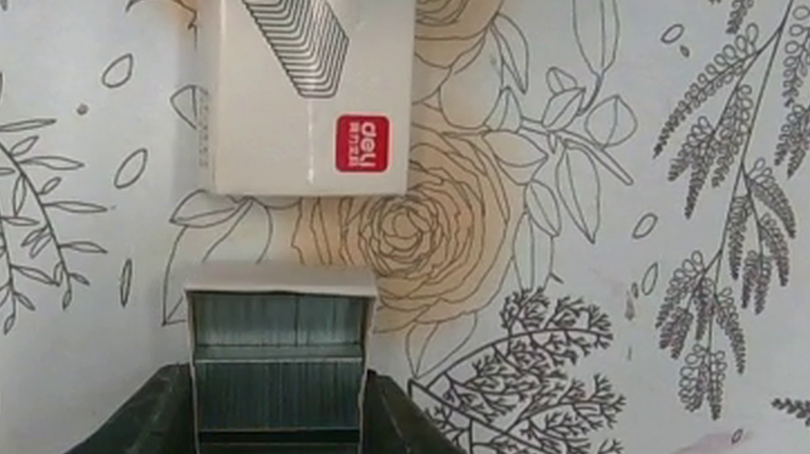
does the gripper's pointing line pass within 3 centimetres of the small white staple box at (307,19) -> No
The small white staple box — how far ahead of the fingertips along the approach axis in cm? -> About 3.0 centimetres
